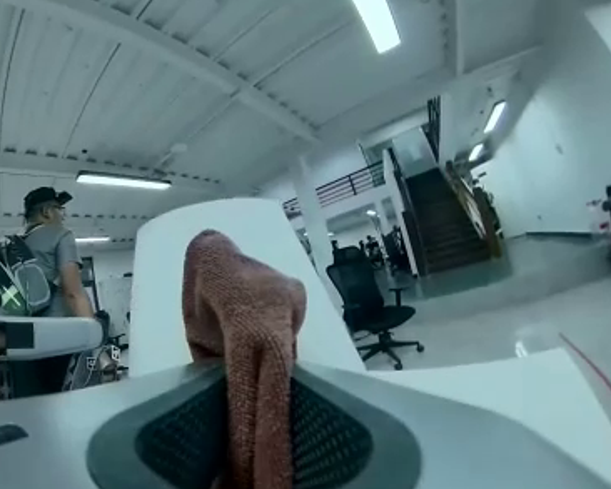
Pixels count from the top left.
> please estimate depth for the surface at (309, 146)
3.50 m
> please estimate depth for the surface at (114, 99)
1.67 m
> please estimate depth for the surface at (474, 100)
3.48 m
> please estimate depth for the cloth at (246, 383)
0.08 m
